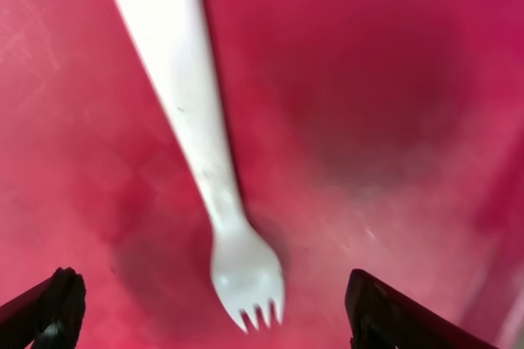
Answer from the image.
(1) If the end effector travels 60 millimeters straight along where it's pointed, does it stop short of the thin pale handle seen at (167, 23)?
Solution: no
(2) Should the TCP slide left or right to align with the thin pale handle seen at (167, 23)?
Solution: left
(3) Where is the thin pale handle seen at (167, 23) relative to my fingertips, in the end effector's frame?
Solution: left: 13 millimeters / up: 72 millimeters / forward: 26 millimeters
